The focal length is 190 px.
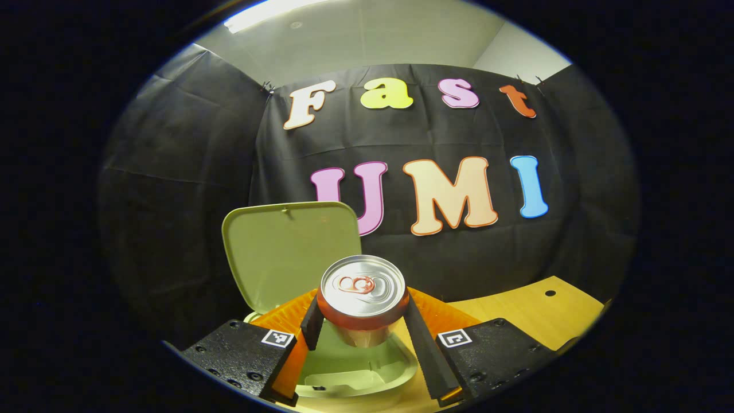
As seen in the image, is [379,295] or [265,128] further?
[265,128]

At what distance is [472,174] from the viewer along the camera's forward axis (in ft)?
1.894

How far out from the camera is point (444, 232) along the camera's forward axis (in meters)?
0.597

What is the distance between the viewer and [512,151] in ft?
1.704

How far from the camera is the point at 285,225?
21.4 cm

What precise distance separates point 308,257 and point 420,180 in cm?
50.8

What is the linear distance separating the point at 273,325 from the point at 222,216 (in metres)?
0.693

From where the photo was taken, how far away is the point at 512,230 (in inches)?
20.78

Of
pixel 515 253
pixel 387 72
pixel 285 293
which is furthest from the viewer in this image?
pixel 387 72

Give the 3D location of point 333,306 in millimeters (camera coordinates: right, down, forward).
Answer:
(-21, 68, 95)

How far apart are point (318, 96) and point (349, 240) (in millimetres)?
854

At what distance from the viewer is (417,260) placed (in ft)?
2.011

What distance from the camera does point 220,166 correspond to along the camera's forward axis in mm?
518

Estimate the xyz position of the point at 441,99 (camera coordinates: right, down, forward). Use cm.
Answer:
(32.8, -54.0, 60.9)

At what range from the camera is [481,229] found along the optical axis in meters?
0.567

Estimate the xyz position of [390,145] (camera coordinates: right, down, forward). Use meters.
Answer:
(0.088, -0.270, 0.644)

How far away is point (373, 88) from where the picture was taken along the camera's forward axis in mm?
673

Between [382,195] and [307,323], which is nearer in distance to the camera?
[307,323]

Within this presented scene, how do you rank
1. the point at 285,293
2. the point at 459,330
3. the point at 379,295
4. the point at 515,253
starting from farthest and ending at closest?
the point at 515,253 > the point at 285,293 > the point at 379,295 > the point at 459,330

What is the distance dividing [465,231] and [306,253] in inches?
22.16

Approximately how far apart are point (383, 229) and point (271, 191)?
1.725 feet

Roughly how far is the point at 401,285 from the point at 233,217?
0.717 ft

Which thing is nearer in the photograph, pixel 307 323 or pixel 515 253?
pixel 307 323
